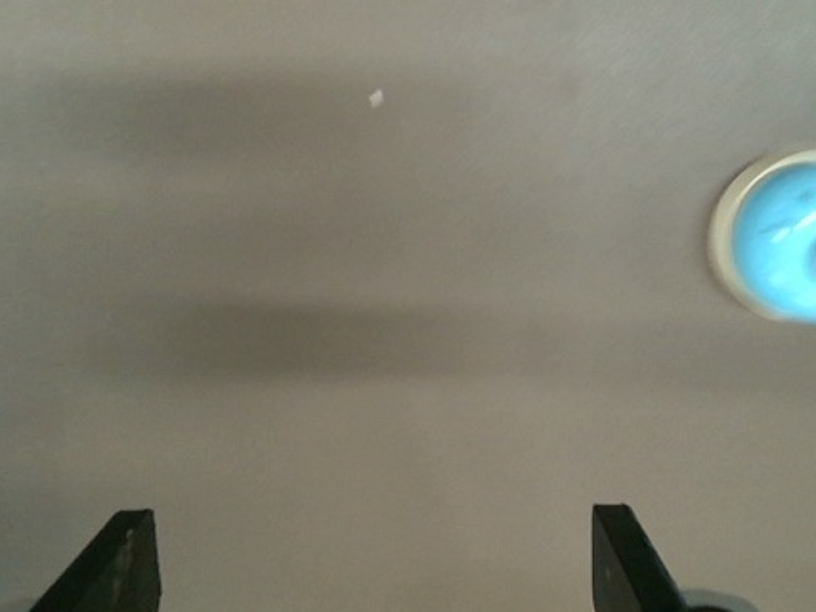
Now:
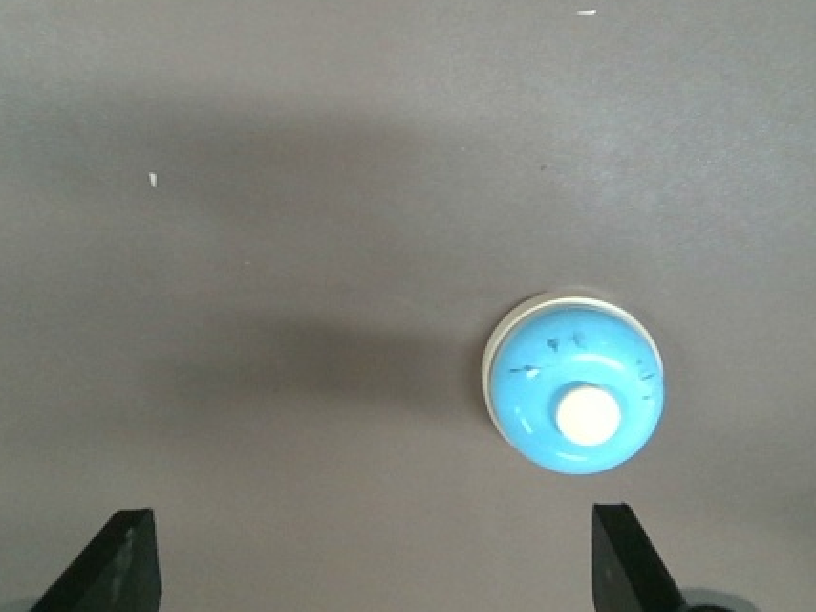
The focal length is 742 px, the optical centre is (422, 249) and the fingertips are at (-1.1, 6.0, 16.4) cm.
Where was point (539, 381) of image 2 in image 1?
[795, 235]
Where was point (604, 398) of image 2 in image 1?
out of view
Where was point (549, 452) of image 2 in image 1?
[811, 299]
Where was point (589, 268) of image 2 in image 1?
[806, 126]
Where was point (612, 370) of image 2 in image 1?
out of view
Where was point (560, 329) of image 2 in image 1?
[800, 185]
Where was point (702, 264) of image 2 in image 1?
out of view
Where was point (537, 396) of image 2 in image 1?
[797, 248]
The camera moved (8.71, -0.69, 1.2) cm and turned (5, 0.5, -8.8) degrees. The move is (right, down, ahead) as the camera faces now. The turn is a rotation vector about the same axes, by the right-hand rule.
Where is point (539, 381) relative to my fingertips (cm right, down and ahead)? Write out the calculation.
In image 1: (795, 235)
Lens distortion: small
Corrected for the turn = (795, 235) rotated by (-5, -0.5, 8.8) degrees = (782, 356)
Parallax in x = 782 - 539 = 243 px
Pixels from centre = 782 - 422 = 360 px
Depth = (focal length * move right - pixels from centre * move ahead) / parallax = (742 * 8.71 - 360 * 1.2) / 243 = (6462.82 - 432) / 243 = 6030.82 / 243 = 24.8 cm
Right of the camera = (x - centre x) * depth / focal length = (539 - 422) * 24.8 / 742 = 3.9 cm
Down from the camera = (y - centre y) * depth / focal length = (381 - 249) * 24.8 / 742 = 4.4 cm
From the fingertips = (right, down, depth) - fingertips = (3.9, 4.4, 24.8) - (-1.1, 6.0, 16.4) = (5.0, -1.6, 8.4) cm
If I closed now, would that point be between the fingertips? no
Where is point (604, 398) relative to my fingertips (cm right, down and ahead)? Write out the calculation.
In image 1: out of view, so can't triangulate
Depth: about 23.5 cm
Right of the camera = (x - centre x) * depth / focal length = (604 - 422) * 23.5 / 742 = 5.8 cm
Down from the camera = (y - centre y) * depth / focal length = (398 - 249) * 23.5 / 742 = 4.7 cm
From the fingertips = (right, down, depth) - fingertips = (5.8, 4.7, 23.5) - (-1.1, 6.0, 16.4) = (6.9, -1.3, 7.1) cm
If I closed now, would that point be between the fingertips? no
